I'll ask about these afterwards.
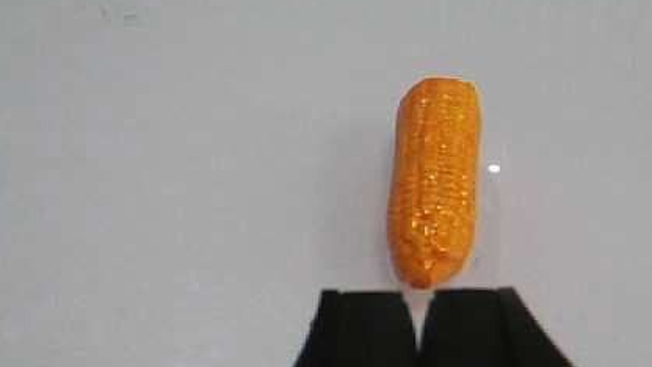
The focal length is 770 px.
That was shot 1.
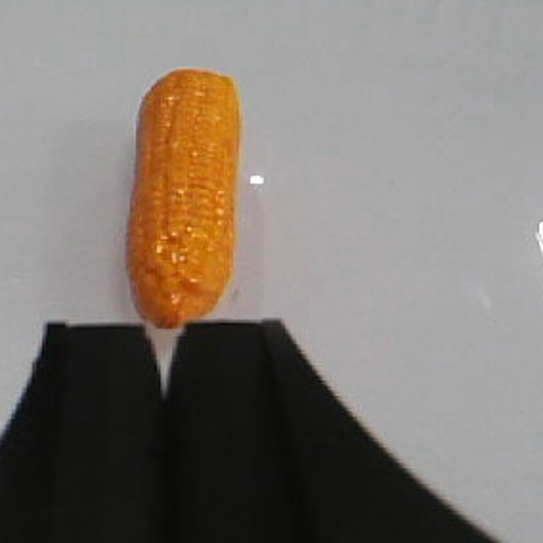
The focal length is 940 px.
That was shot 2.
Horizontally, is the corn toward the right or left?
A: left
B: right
A: left
